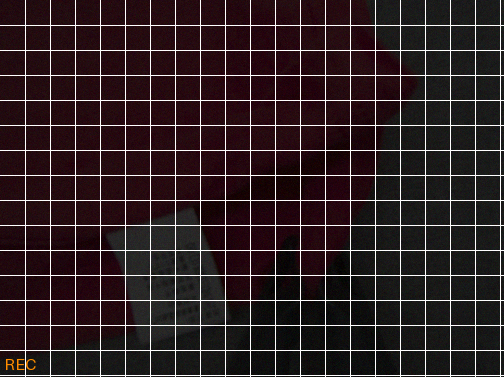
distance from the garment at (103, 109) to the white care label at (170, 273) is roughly 7.9 cm
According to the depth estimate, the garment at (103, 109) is 12.9 cm from the camera.
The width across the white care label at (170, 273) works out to 2.4 cm.
